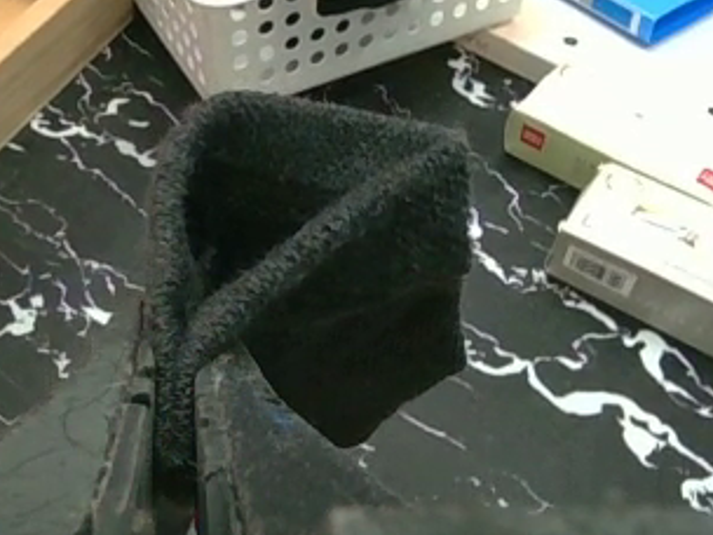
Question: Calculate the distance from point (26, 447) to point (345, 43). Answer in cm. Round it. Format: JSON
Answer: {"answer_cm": 47}

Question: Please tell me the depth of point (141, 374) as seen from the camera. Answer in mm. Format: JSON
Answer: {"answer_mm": 113}

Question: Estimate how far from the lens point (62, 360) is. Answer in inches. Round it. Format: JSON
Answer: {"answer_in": 18}

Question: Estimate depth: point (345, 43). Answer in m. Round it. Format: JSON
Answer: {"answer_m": 0.54}

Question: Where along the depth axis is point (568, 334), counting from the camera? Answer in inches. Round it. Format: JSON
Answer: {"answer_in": 19}

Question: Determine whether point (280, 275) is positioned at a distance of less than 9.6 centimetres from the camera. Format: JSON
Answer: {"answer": false}

